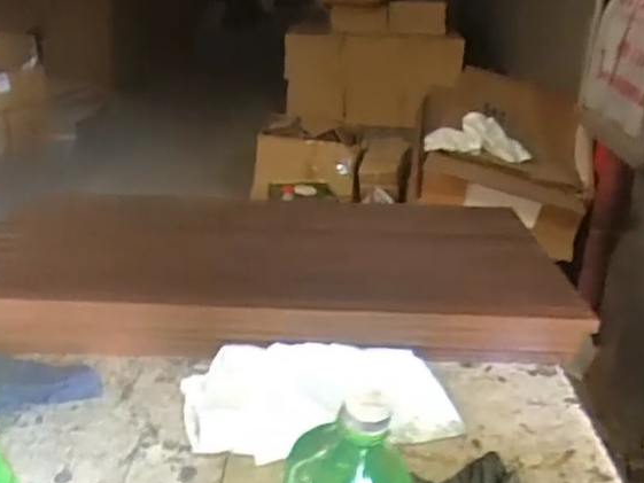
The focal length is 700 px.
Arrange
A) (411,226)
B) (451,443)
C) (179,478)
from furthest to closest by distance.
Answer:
(411,226) → (451,443) → (179,478)

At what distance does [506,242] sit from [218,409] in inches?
20.77

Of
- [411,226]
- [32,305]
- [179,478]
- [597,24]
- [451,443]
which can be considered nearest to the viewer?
[179,478]

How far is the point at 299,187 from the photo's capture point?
287.6 cm

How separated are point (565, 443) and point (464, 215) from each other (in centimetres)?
43.8

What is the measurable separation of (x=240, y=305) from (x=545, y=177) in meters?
2.143

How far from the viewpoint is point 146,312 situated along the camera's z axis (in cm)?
78.3

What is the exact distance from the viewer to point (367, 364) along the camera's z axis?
2.597 ft

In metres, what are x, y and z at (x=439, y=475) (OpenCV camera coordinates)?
(0.109, 0.219, 0.663)

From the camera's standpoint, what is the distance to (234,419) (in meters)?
0.661

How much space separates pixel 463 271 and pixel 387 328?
0.524 ft

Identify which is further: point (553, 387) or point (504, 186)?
point (504, 186)

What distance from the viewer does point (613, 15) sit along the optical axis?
2441mm

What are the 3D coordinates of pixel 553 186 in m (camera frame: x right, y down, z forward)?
(0.864, -0.206, 2.638)

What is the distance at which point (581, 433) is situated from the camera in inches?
28.61

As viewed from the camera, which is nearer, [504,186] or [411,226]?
[411,226]

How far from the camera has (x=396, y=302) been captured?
2.605ft

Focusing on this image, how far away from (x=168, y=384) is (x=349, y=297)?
223mm

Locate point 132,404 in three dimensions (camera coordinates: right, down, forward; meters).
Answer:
(-0.201, 0.173, 0.734)

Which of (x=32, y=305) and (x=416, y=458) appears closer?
(x=416, y=458)

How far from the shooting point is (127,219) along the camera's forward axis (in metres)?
0.962

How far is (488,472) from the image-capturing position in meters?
0.610

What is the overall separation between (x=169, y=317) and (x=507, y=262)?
45.7 centimetres
